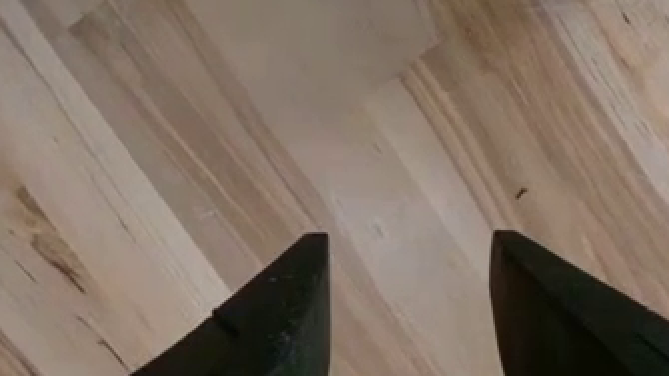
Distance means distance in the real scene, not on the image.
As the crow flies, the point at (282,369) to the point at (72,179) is 22.6 centimetres.
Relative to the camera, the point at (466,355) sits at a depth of 27.0 centimetres.
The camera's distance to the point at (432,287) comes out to 26.5 centimetres.
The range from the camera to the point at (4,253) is 27.3 centimetres.
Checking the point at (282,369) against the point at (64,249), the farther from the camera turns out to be the point at (64,249).
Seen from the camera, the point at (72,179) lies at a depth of 26.5 centimetres.
